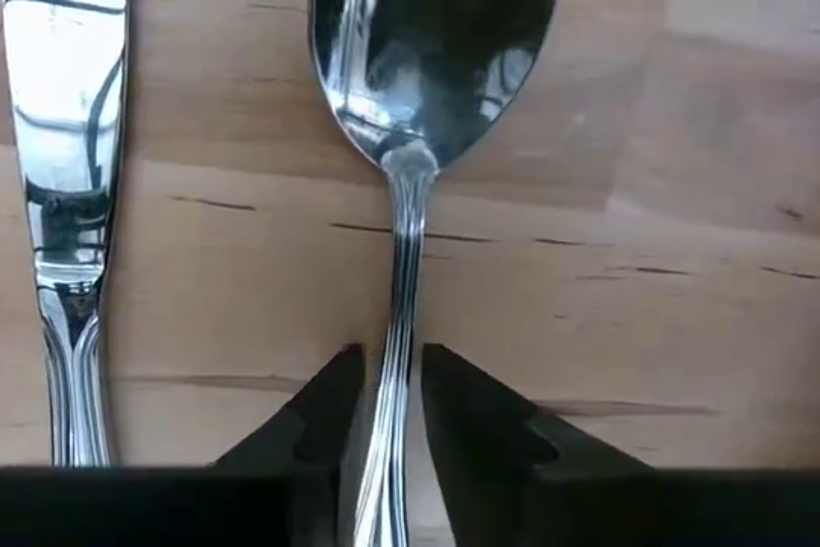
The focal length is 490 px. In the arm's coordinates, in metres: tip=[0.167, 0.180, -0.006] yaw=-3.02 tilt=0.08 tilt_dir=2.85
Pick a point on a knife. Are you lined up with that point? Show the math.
Knife: at (61, 183)
Where the gripper would land: (393, 361)
Error right in the picture ≈ -0.065 m
Error up in the picture ≈ 0.040 m
Picture right, in the arm's axes = (cos(yaw), sin(yaw)) = (cos(-3.02), sin(-3.02)) = (-0.993, -0.121)
Picture up, in the arm's axes = (-sin(yaw), cos(yaw)) = (0.121, -0.993)
Move = error right × picture right + error up × picture up = -0.065 × (-0.993, -0.121) + 0.040 × (0.121, -0.993) = (0.069, -0.032) m
New position = tip + move = (0.167, 0.180) + (0.069, -0.032) = (0.236, 0.148) m
Length of the move = √(0.069² + (-0.032)²) = 0.076 m
Lined up (within 0.02 m)? 0.076 ≥ 0.02, so no
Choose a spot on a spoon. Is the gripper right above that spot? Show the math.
Spoon: at (425, 63)
Where the gripper would land: (393, 361)
Error right in the picture ≈ 0.002 m
Error up in the picture ≈ 0.061 m
Picture right, in the arm's axes = (cos(yaw), sin(yaw)) = (cos(-3.02), sin(-3.02)) = (-0.993, -0.121)
Picture up, in the arm's axes = (-sin(yaw), cos(yaw)) = (0.121, -0.993)
Move = error right × picture right + error up × picture up = 0.002 × (-0.993, -0.121) + 0.061 × (0.121, -0.993) = (0.005, -0.061) m
New position = tip + move = (0.167, 0.180) + (0.005, -0.061) = (0.172, 0.119) m
Length of the move = √(0.005² + (-0.061)²) = 0.061 m
Lined up (within 0.02 m)? 0.061 ≥ 0.02, so no
